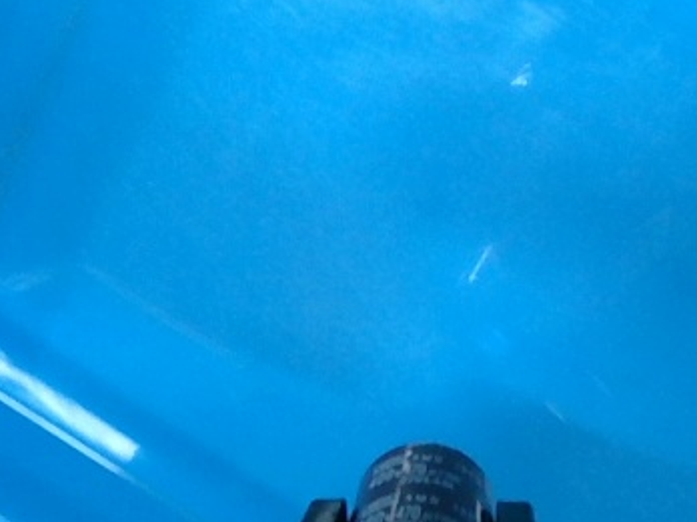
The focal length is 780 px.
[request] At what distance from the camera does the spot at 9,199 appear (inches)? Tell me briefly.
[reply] Estimated at 9.4 inches.
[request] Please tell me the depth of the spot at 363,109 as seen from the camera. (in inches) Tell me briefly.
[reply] Around 8.1 inches.
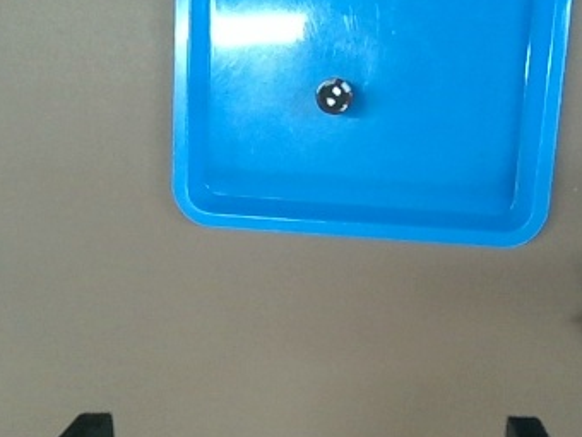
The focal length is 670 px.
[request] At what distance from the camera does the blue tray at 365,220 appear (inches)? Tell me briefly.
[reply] Estimated at 23.4 inches.
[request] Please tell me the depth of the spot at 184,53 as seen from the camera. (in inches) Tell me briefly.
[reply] Around 22.9 inches.
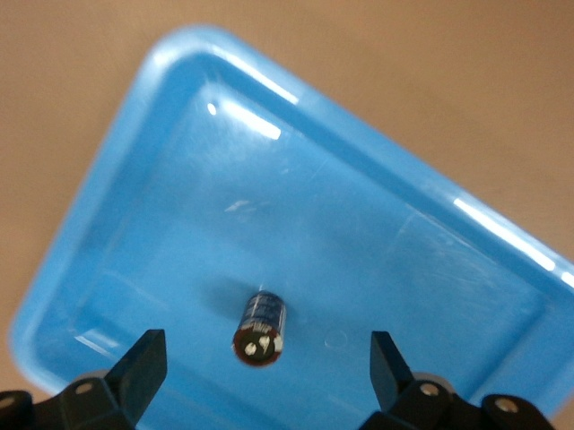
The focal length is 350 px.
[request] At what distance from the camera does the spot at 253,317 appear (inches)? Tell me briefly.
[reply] Estimated at 8.4 inches.
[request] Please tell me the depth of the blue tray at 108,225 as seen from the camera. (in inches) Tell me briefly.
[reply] Around 9.0 inches.
